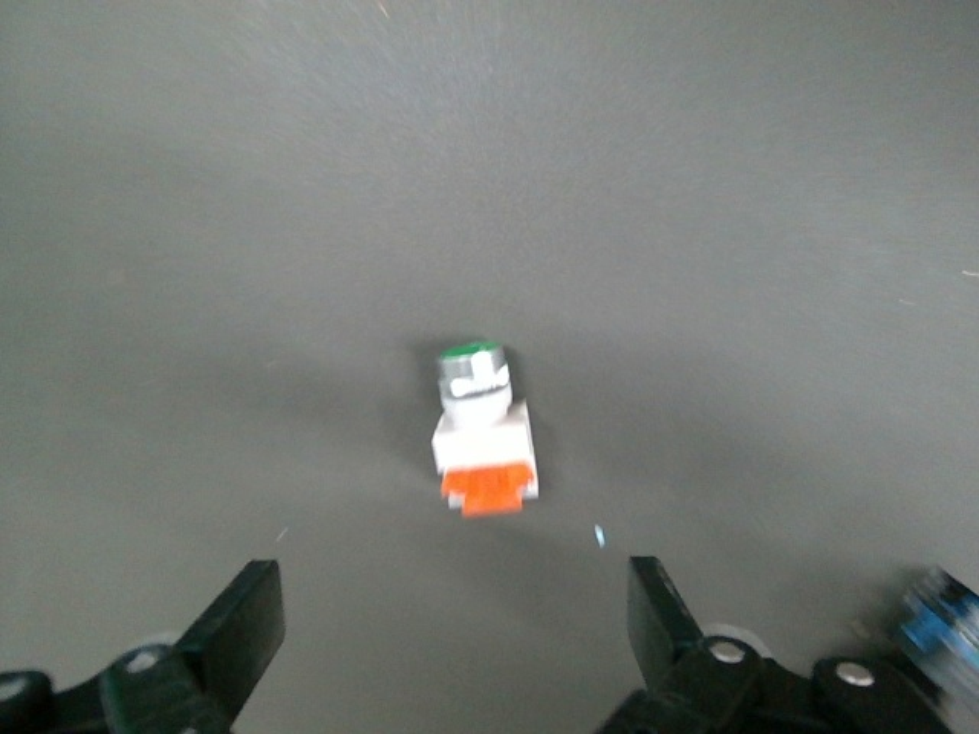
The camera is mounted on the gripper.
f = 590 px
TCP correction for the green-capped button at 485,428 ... 0.7cm right, 3.5cm up
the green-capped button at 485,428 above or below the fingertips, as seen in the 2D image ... above
